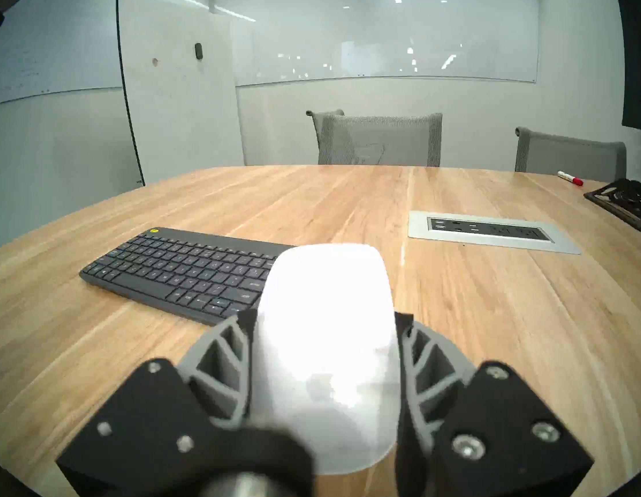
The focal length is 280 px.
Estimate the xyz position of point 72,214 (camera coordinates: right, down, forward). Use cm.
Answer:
(-60.7, -8.0, 60.1)

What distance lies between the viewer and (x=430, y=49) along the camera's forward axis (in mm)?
2037

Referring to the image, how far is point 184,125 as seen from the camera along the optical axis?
208.0cm

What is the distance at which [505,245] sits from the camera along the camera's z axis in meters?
0.37

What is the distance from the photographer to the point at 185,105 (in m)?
2.05

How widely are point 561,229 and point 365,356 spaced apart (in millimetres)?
511

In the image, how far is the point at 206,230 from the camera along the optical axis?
0.46 m

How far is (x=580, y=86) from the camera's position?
5.683 feet

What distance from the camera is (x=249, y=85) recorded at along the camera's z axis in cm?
263.6

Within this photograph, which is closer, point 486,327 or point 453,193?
point 486,327

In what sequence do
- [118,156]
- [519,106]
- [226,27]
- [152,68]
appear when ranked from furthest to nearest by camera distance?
[226,27] → [519,106] → [118,156] → [152,68]

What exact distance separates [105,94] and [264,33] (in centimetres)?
152.7

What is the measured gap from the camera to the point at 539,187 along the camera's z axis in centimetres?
66.7

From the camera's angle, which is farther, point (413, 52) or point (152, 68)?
point (413, 52)

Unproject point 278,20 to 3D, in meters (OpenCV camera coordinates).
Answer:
(-0.386, -2.073, 2.274)

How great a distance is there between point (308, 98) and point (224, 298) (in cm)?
268.9

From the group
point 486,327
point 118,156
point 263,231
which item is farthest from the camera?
point 118,156

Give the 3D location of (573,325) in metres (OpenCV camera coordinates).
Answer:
(0.232, 0.071, 0.218)

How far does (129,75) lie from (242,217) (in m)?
1.84

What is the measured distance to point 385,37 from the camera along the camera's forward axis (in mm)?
2098

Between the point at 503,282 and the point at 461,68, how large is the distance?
2.48m

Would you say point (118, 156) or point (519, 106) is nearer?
point (118, 156)

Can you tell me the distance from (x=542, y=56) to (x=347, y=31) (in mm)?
1619
